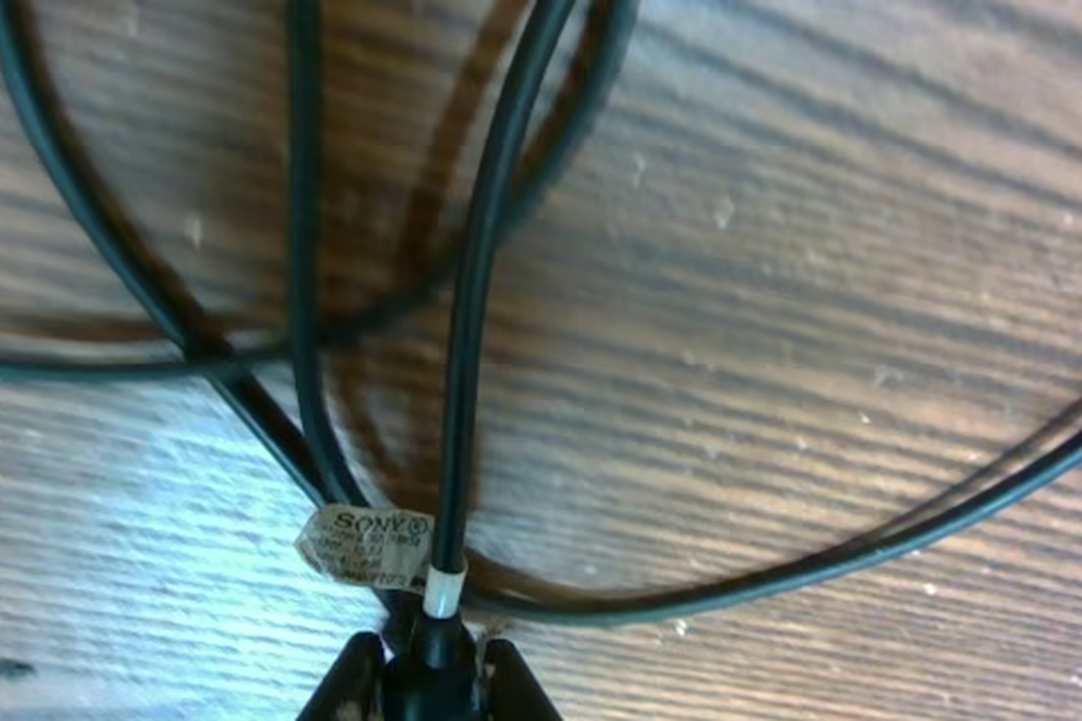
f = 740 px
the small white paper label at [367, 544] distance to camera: 10 centimeters
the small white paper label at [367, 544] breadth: 1 centimeter
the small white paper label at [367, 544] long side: 2 centimeters
